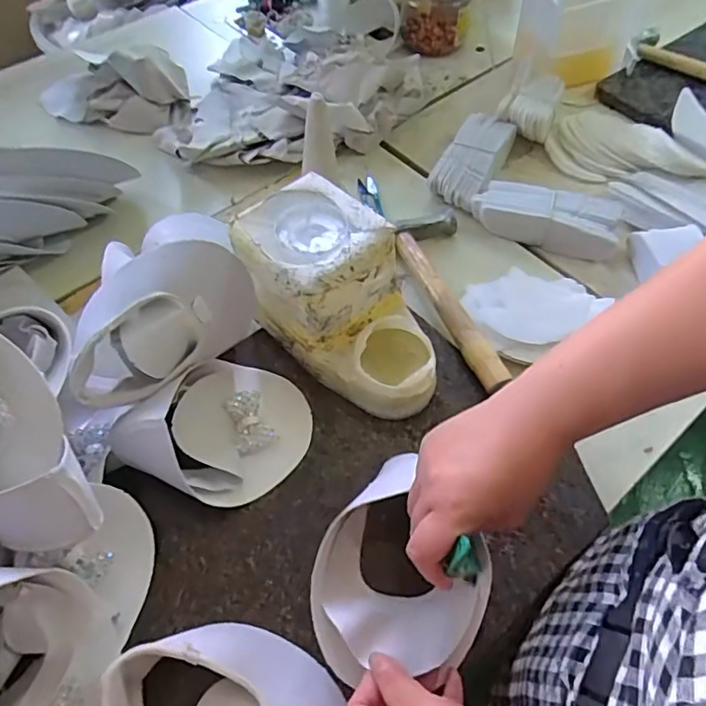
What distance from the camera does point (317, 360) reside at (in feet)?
1.632

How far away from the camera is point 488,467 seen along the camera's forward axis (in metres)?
0.330

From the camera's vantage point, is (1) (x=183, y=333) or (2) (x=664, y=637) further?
(1) (x=183, y=333)

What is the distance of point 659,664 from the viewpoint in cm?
24.1

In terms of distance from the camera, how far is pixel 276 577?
0.433m

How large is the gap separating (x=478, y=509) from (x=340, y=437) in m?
0.193

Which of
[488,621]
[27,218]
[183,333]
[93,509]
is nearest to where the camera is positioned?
[93,509]

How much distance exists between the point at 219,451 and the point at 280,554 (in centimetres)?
10.1

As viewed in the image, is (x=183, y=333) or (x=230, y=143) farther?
(x=230, y=143)

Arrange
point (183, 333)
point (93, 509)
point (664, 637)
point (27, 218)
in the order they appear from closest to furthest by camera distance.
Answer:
point (664, 637)
point (93, 509)
point (183, 333)
point (27, 218)

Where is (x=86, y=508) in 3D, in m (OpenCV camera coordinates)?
(-0.171, 0.100, 0.358)

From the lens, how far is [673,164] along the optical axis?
692mm

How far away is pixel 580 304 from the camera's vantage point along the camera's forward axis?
56.0 cm

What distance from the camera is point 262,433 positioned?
486 millimetres

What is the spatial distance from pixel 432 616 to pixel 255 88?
0.692 m

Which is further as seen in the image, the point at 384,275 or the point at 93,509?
the point at 384,275

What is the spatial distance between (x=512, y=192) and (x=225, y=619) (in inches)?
20.43

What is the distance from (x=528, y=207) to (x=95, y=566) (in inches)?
21.32

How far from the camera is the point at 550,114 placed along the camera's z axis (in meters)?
0.676

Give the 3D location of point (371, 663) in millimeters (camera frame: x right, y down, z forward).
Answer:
(12, 207, 371)

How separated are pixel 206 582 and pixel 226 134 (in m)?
0.531

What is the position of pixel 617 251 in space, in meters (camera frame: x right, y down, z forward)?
(0.293, -0.113, 0.620)

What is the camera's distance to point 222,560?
0.440m
